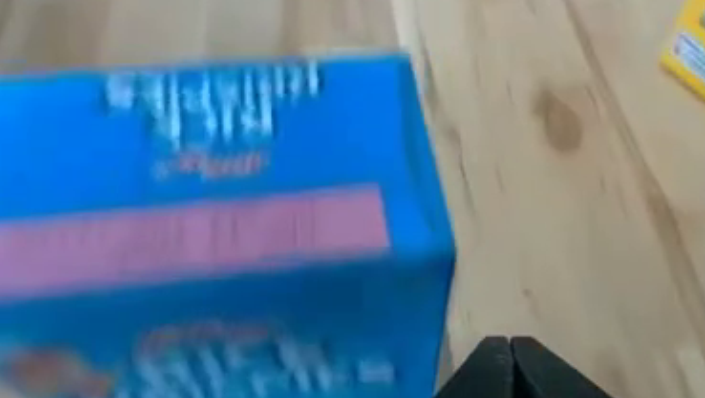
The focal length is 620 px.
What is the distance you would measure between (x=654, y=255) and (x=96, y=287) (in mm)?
202

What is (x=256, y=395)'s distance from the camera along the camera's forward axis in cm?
11.2

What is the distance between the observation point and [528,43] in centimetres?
30.0

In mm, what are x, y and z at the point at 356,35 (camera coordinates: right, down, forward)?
(3, -77, 307)

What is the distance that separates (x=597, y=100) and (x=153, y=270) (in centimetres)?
23.9

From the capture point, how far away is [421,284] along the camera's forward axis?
9.3 centimetres

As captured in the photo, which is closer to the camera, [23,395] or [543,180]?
[23,395]

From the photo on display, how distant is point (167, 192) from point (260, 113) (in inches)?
0.79

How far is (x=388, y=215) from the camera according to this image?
92 millimetres

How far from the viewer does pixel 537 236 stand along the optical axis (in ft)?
0.760

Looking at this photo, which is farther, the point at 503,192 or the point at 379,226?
the point at 503,192

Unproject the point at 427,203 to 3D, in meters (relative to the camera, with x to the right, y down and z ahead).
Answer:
(0.011, 0.001, 0.094)

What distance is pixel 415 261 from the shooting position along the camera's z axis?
0.294 ft

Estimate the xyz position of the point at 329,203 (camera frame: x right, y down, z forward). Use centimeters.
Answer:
(-0.3, 0.1, 9.4)

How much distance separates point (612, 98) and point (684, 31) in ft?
0.144

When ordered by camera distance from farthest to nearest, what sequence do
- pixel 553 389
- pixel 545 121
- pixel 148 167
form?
pixel 545 121
pixel 148 167
pixel 553 389

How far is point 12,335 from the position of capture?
9.1 cm

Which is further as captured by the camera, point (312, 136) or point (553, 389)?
point (312, 136)

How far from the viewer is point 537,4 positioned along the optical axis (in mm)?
318

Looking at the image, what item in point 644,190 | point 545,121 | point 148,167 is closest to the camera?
point 148,167

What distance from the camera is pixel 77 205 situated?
0.312 ft

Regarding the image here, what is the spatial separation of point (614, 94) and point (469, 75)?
0.068 m
